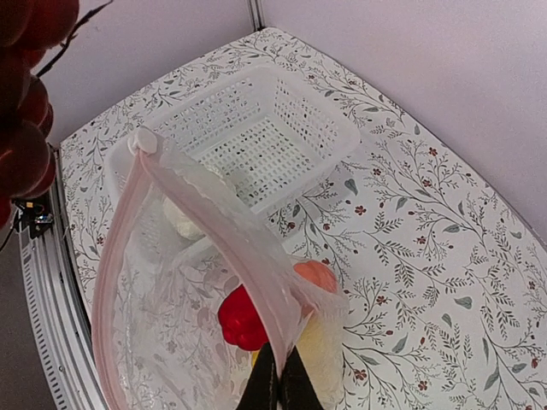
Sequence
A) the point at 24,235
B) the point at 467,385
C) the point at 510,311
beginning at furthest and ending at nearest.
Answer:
the point at 24,235
the point at 510,311
the point at 467,385

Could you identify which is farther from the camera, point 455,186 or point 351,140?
point 455,186

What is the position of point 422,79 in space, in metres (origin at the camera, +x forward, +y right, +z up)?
(0.459, 0.274, 0.229)

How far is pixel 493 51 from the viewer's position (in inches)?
11.85

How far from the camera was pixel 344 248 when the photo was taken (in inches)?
16.26

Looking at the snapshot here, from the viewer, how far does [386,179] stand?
460 millimetres

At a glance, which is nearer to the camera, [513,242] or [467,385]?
[467,385]

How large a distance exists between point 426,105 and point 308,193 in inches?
11.63

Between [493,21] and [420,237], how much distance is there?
34.4cm

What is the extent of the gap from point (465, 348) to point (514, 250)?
187 millimetres

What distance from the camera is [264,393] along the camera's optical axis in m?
0.06

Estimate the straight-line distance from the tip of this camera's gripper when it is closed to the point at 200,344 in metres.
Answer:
0.18

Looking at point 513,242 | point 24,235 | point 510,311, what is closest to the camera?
point 510,311

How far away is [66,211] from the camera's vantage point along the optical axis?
1.701 ft

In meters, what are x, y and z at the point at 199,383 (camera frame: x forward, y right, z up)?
(0.222, -0.067, -0.161)

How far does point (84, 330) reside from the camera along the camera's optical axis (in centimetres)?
38.9

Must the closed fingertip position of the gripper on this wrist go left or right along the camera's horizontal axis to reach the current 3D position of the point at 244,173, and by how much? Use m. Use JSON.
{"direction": "left", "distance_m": 0.052}

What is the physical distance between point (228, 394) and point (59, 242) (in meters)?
0.49

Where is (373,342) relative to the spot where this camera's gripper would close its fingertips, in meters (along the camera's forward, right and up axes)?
(0.249, 0.131, -0.132)

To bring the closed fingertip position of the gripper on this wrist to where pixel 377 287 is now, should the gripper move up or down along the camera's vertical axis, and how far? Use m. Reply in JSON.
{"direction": "down", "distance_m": 0.065}

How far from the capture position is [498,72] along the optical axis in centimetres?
31.4

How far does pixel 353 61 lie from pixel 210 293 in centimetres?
57.8

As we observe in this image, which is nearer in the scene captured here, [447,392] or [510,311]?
[447,392]

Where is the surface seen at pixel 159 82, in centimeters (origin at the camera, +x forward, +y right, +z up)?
(68.9, -30.6, 32.2)

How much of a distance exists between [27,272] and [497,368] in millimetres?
866

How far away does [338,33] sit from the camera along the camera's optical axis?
0.57 m

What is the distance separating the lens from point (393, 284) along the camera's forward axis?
0.38 meters
